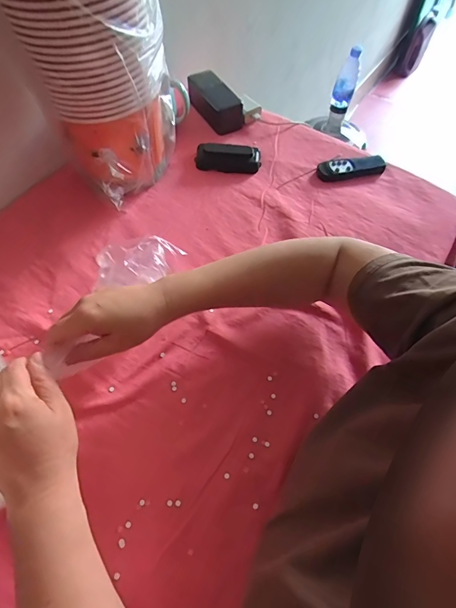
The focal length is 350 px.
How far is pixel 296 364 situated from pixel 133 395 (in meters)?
0.194

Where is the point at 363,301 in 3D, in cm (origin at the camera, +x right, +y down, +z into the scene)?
(13.0, -0.2, 33.8)

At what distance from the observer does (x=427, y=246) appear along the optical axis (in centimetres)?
52.5

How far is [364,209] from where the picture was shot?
21.57 inches

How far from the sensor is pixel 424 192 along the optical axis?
0.586 meters

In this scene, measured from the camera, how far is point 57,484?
27.8 cm

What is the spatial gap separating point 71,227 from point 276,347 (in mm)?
348

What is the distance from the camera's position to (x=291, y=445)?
1.230 ft

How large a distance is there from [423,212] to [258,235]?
272 mm

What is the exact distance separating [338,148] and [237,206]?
9.52 inches

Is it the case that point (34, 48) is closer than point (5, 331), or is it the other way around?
point (34, 48)

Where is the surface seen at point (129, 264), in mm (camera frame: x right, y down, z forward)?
(-111, -45, 396)

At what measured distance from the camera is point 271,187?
576 mm

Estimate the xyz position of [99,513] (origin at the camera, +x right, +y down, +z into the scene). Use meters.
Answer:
(-0.124, 0.203, 0.340)

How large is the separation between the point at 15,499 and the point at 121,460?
0.350 feet

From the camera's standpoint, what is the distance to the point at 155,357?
0.423 meters

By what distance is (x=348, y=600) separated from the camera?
0.205 metres

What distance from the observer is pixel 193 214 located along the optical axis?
1.792ft

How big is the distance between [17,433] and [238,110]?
1.961 ft

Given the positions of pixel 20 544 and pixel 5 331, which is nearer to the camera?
pixel 20 544

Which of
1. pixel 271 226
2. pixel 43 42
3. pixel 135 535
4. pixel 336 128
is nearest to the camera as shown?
pixel 135 535

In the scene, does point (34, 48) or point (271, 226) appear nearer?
point (34, 48)

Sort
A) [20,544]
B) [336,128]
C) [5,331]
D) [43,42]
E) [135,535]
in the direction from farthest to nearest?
[336,128] > [5,331] > [43,42] > [135,535] > [20,544]
